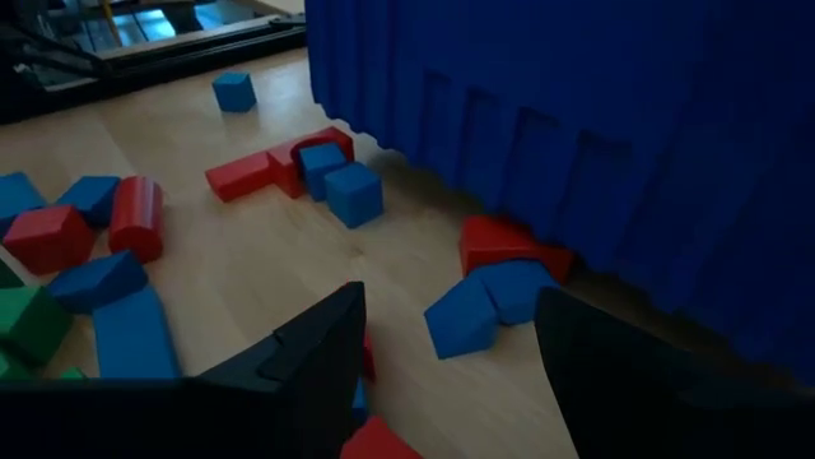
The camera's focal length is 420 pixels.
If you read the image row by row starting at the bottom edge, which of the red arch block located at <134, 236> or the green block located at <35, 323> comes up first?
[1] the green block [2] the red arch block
1
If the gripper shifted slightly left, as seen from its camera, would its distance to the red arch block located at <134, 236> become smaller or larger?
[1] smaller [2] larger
1
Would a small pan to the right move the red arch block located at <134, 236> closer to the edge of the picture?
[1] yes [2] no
1
